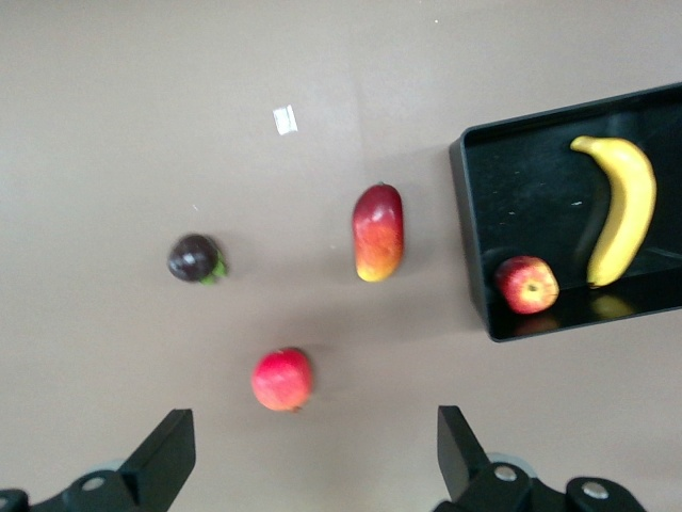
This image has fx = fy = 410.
If the small white scrap @ (285, 120) tows the banana @ (626, 165) behind it, which way is the pair heading in the image, right or left?
a. right
b. left
Answer:
b
If y increases upward from the bottom of the image, is the y of the apple @ (526, 283) minus the y of the small white scrap @ (285, 120) negative or positive?
a. negative
b. positive
Answer:
a
A puck slides from the banana @ (626, 165) horizontally toward the left border of the image. Will it go over the image's central vertical line?
a. yes
b. no
Answer:
a
If someone viewed this photo upside down, would the banana @ (626, 165) look higher than the apple @ (526, 283) to them?
a. no
b. yes
Answer:
a
From the camera's own point of view, is the box @ (534, 196) toward its left or right?
a. left
b. right
Answer:
b
